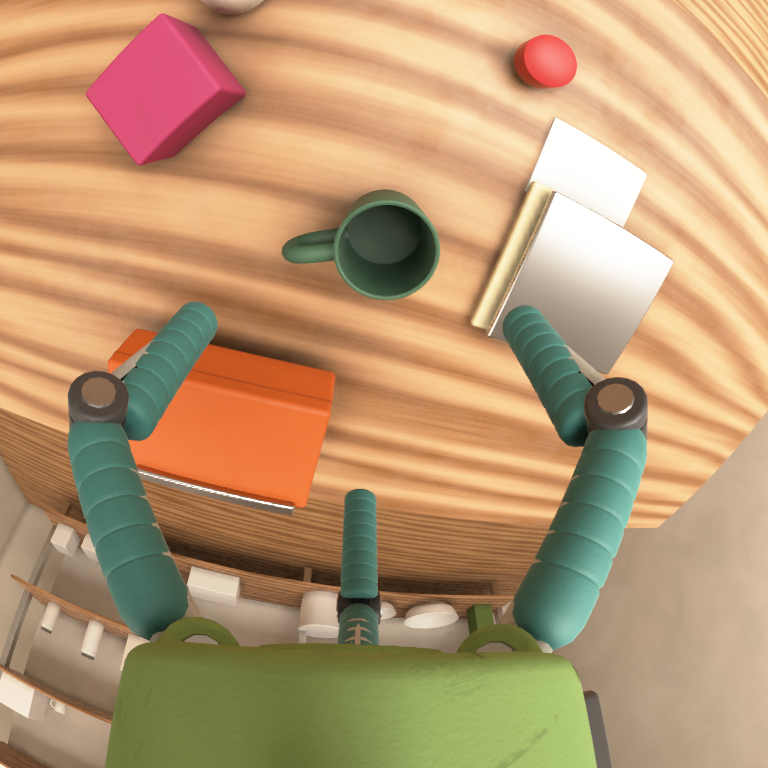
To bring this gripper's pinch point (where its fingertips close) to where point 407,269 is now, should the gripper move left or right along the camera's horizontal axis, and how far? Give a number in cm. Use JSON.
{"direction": "right", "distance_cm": 2.4}

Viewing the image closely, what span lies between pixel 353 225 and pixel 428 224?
7.0cm

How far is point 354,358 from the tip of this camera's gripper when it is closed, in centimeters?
19.1

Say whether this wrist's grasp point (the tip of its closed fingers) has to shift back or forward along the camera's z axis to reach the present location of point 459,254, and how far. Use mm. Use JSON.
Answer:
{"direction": "forward", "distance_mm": 135}

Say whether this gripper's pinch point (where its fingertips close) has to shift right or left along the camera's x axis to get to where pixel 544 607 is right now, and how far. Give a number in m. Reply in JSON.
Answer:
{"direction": "right", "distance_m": 0.033}

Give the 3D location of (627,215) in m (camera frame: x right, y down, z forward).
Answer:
(0.189, -0.131, 0.237)

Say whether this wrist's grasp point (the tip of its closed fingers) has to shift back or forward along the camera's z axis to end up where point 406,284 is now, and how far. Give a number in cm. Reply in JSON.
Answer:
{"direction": "forward", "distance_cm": 10.0}

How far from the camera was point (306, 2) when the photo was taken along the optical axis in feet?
0.498

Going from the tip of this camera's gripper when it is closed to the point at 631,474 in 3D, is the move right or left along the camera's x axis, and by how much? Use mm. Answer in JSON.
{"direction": "right", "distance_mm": 53}

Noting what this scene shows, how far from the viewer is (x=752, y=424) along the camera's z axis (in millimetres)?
401

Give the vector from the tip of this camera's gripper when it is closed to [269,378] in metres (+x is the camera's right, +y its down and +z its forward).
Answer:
(-0.073, -0.007, 0.135)

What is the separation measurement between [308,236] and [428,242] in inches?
3.05

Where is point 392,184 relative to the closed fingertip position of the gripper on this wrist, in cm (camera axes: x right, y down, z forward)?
(1.4, -13.6, 10.4)

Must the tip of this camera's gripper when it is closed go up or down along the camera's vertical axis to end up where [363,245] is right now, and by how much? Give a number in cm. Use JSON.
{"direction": "up", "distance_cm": 9.9}

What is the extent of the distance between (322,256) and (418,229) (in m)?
0.077

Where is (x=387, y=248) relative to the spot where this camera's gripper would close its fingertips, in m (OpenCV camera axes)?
(0.011, -0.097, 0.126)

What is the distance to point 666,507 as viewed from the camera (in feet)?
1.684

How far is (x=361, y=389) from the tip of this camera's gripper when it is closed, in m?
0.209

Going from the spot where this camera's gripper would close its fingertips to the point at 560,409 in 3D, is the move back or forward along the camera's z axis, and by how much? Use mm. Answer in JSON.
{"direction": "back", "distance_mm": 53}

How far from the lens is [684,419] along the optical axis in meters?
0.382
